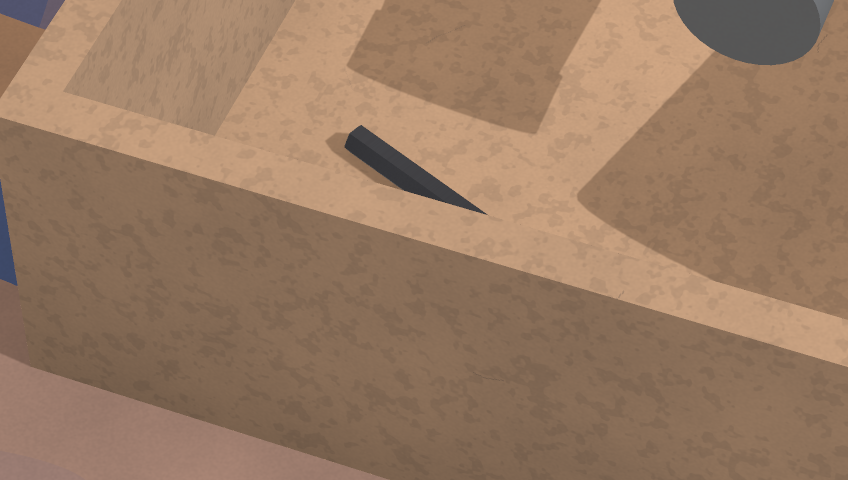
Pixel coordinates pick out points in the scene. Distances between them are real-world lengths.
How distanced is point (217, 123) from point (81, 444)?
8.6cm

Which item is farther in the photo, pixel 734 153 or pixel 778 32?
pixel 734 153

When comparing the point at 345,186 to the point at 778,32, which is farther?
the point at 778,32

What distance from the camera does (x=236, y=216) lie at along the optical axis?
0.590 m

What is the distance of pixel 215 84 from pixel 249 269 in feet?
0.295

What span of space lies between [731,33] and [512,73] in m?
0.083

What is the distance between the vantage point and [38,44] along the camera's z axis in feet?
1.995

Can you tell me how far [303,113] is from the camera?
0.694 meters

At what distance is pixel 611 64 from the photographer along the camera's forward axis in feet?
2.307

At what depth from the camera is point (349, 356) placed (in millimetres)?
609

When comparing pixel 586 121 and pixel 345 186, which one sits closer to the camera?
pixel 345 186

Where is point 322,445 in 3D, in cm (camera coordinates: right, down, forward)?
(-2.0, 4.0, 63.4)

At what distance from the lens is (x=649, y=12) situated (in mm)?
714

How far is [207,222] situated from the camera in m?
0.595

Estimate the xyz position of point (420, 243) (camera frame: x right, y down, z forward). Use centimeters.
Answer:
(-0.1, 0.1, 57.6)

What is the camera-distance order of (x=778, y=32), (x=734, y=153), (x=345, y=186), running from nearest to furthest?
(x=345, y=186) < (x=778, y=32) < (x=734, y=153)

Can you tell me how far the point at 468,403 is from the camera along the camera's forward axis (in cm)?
60.5

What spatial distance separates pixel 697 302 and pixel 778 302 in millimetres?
14

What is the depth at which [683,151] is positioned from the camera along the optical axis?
68.6cm

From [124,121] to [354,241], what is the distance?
0.163 feet

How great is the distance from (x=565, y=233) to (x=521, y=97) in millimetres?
40

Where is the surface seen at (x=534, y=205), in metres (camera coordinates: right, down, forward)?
(0.023, -0.007, 0.677)

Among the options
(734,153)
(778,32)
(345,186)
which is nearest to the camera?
(345,186)
